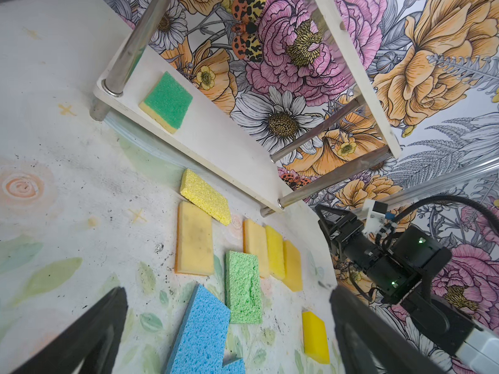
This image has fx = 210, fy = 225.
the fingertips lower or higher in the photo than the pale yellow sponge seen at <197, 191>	lower
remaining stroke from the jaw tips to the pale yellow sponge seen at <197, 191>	12 inches
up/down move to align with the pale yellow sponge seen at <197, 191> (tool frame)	4 inches down
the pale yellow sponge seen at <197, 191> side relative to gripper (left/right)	left
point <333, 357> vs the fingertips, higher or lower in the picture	lower
